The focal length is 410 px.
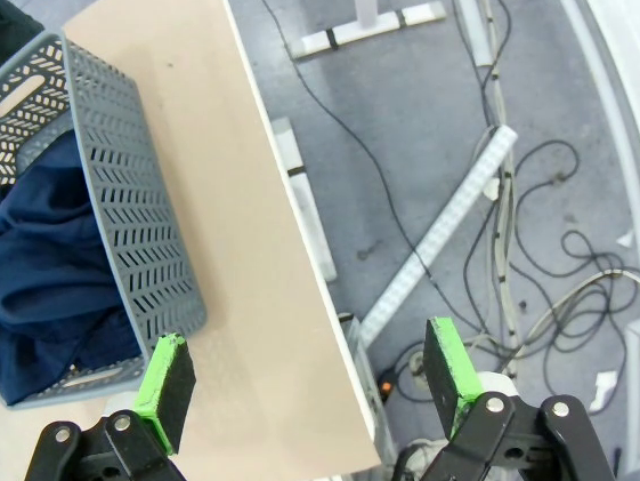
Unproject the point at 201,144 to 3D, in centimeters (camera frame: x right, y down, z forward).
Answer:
(-11.3, -9.2, 38.0)

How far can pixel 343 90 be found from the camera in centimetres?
124.7

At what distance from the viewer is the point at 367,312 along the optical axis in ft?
4.23

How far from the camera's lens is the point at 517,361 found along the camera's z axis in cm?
120.3

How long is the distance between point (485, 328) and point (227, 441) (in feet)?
3.38

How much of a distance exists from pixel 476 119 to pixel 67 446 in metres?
1.30

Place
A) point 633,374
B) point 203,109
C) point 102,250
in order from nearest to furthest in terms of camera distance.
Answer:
point 102,250, point 203,109, point 633,374

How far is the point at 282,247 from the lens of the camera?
0.38 meters

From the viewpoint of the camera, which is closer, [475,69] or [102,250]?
[102,250]

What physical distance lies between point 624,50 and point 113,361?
57.75 inches

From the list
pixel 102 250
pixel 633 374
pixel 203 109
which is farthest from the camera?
pixel 633 374

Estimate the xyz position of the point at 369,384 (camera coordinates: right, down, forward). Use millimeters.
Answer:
(153, 447, 1238)

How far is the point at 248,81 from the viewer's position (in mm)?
369

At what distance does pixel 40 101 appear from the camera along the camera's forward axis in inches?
13.93

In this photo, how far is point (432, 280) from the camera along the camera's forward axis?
4.092 ft

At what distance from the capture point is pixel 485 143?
1188 millimetres

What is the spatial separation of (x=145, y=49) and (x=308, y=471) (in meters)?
0.47

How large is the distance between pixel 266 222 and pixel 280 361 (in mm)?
132

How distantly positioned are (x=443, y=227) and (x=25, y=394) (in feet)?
3.72

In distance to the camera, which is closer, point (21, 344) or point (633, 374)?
point (21, 344)

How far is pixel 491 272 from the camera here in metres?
1.21

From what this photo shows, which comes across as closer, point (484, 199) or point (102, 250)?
point (102, 250)

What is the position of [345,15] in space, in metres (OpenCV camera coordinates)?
(0.083, -0.734, 1.223)
